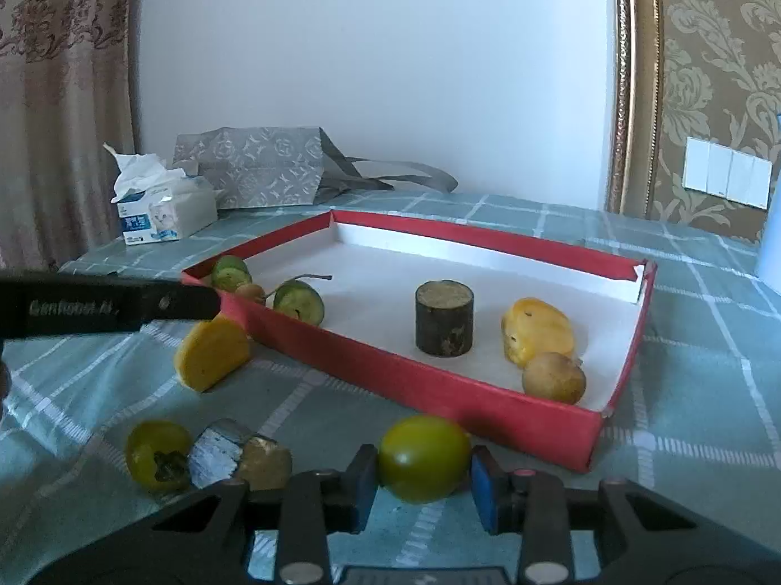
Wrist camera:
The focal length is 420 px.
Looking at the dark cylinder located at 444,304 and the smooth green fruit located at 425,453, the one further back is the dark cylinder.
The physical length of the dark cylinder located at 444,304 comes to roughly 0.046 m.
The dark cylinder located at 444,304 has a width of 0.033 m.
